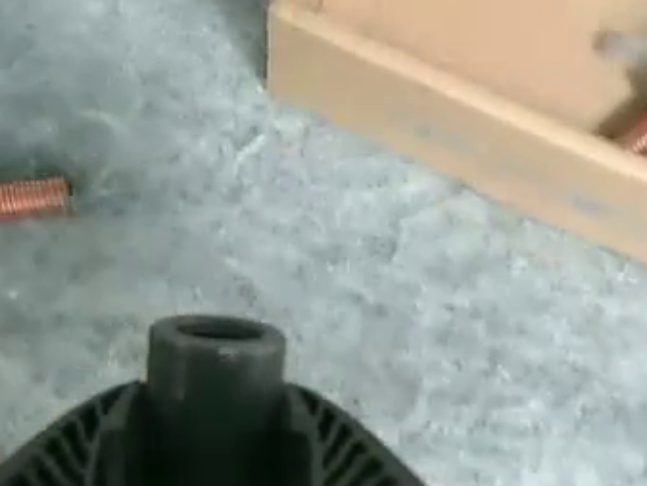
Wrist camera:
**What's the z-distance of pixel 578,271 from the camera?
A. 24.1 cm
B. 11.4 cm
C. 5.4 cm
D. 51.2 cm**
A

**Report the depth value at pixel 607,410.
A. 32.5 cm
B. 23.2 cm**
B

**Checking: how far is pixel 609,121 from my camera right now?
A. 52.0 cm
B. 25.3 cm**
B

**Range to pixel 613,118?
A. 25.3 cm
B. 37.4 cm
C. 55.2 cm
D. 81.5 cm**
A

**At what distance from the camera does pixel 465,145 appear?
A. 22.1 cm
B. 35.5 cm**
A

**How far does the camera sit from pixel 431,246?
A. 14.3 cm
B. 5.1 cm
C. 8.6 cm
D. 24.0 cm**
D

**How far are pixel 607,410 and pixel 431,246 from each other?
A. 6.2 cm
B. 2.9 cm**
A

**How far is pixel 628,258 from me, looking through this camera?
A. 24.3 cm
B. 34.8 cm**
A

